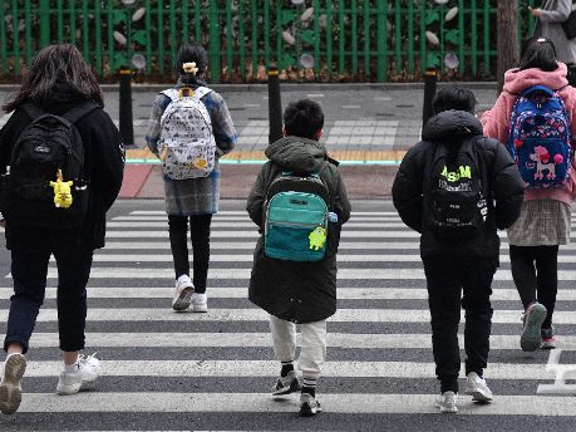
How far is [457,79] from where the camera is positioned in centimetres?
3758

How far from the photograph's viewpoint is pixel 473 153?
33.4 feet

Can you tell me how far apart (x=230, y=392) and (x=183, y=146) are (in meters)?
3.20

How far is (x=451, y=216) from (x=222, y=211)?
13.2 m

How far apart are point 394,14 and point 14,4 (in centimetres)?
646

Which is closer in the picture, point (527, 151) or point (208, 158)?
point (527, 151)

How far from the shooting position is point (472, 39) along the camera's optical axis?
3737 cm

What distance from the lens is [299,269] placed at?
407 inches

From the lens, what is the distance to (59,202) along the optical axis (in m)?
9.95

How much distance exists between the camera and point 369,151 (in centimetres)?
2869

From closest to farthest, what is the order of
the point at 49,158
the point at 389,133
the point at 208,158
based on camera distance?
the point at 49,158
the point at 208,158
the point at 389,133

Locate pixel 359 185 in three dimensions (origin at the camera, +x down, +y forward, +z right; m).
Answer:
(-0.35, 25.61, 0.80)

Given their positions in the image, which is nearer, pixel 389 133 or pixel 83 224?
pixel 83 224

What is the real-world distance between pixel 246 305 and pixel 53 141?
16.4ft

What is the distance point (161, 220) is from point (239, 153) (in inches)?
260

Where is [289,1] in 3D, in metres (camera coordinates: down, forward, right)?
(-3.58, 38.10, 0.02)

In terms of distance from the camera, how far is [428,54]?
124ft

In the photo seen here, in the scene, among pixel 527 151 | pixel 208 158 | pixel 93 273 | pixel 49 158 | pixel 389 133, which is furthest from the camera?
pixel 389 133

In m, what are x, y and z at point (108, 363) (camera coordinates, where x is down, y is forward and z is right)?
(0.79, 12.26, -0.97)

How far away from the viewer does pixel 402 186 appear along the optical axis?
10.4m

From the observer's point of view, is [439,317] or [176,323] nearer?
[439,317]

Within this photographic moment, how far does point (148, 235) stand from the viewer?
20.2 meters

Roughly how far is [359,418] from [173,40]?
2852cm
